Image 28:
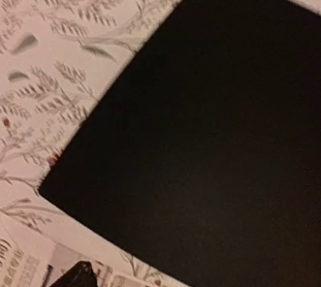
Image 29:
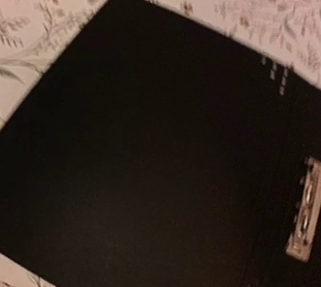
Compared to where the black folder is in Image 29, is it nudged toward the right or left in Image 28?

right

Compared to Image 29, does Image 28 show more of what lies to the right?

no

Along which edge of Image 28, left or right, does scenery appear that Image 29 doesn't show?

left

